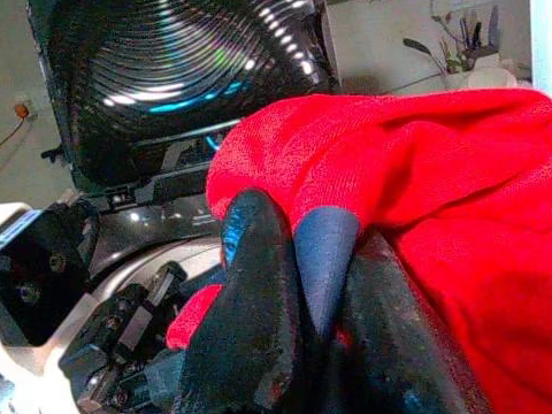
The distance from the camera to the surface at (16, 296) comes out to 153mm.
Seen from the camera, the surface at (367, 263) lies at a depth of 74mm.
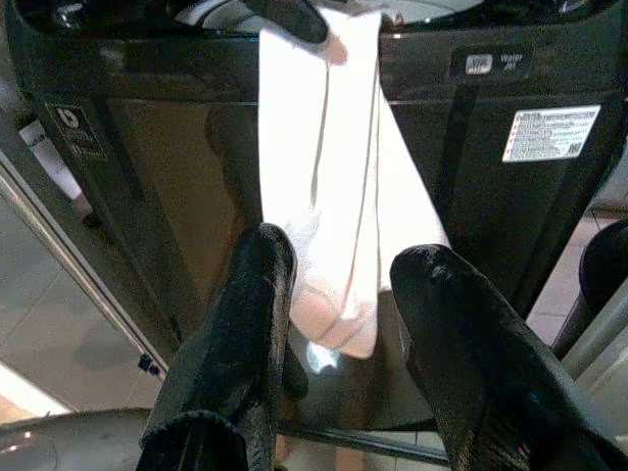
The distance from the camera to the surface at (570, 152) comes out to 335mm.
Seen from the camera, the surface at (281, 40) lies at a depth of 300mm.
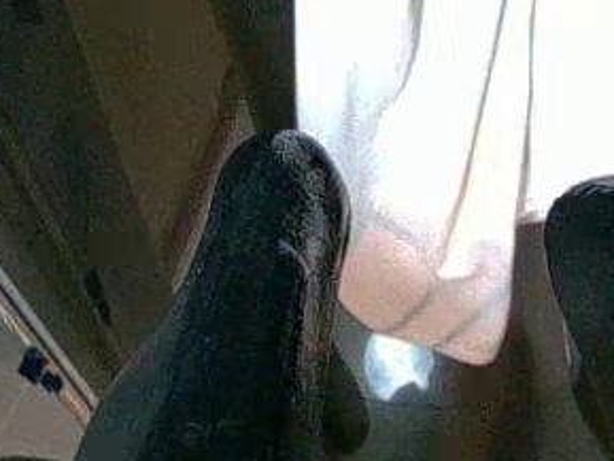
The distance from the camera to the surface at (18, 15) comes out to 474mm.
Seen from the camera, the surface at (589, 262) lies at a depth of 91mm.
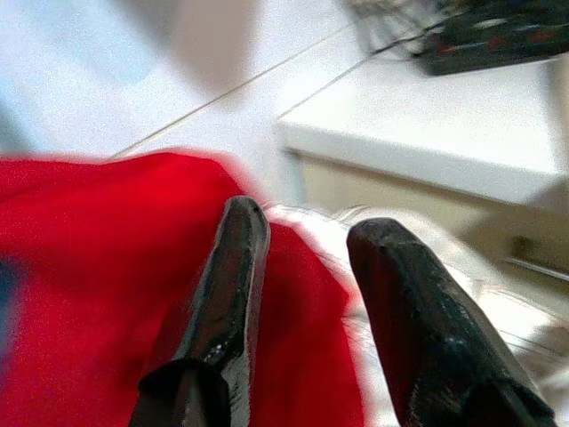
The distance from the camera to the surface at (95, 100) comes out to 251mm.
Seen from the camera, the surface at (238, 234) lies at a depth of 80mm.
